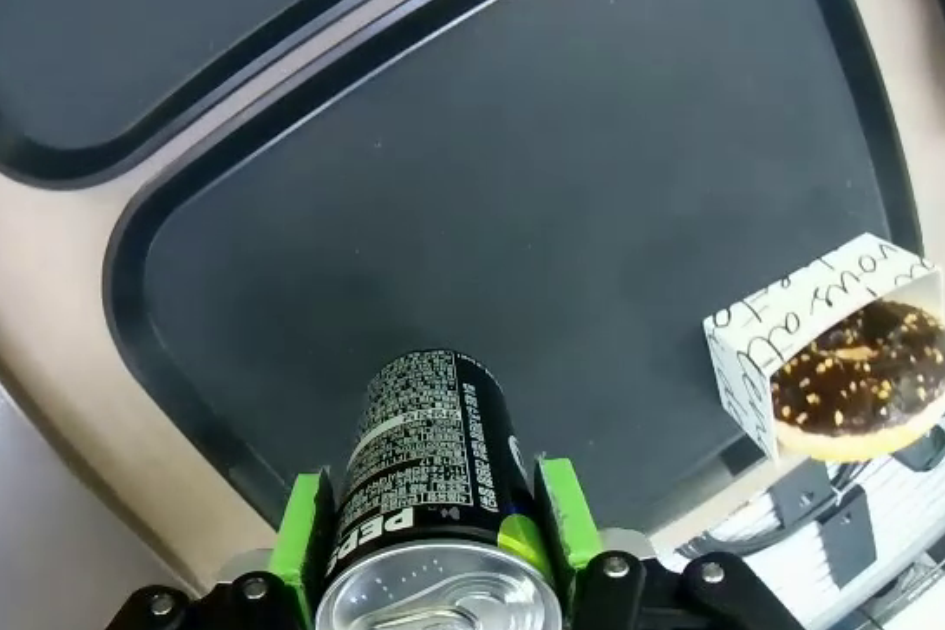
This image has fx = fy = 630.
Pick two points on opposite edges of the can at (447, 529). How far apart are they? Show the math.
True size ≈ 4.4 cm
Edges: (337, 529), (538, 529)
Size in the image = 538 - 337 = 201 px
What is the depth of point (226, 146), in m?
0.22
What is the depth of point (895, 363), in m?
0.19
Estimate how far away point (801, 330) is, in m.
0.23
